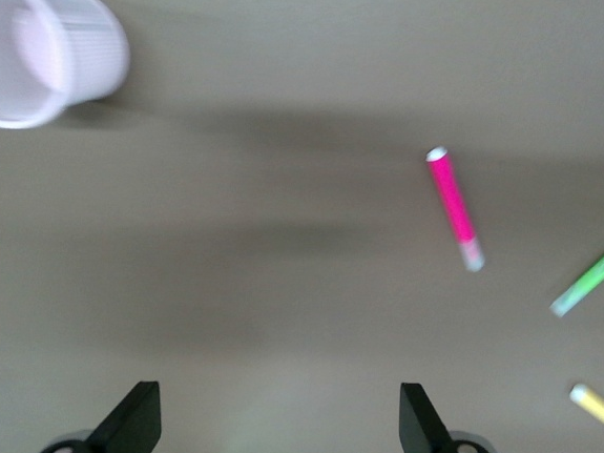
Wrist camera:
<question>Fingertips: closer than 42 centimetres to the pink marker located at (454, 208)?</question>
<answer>yes</answer>
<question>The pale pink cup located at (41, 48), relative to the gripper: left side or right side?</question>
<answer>left</answer>
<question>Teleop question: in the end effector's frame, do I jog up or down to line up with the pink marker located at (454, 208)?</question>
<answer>up</answer>
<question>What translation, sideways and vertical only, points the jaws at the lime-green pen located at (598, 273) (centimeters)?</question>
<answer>30.5 to the right and 0.5 up</answer>
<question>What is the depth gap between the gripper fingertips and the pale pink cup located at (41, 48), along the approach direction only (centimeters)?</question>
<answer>16.9</answer>
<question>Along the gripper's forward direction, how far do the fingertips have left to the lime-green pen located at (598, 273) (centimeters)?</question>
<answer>24.6</answer>
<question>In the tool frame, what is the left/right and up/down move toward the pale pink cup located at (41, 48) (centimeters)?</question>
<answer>19.8 to the left and 19.6 up</answer>
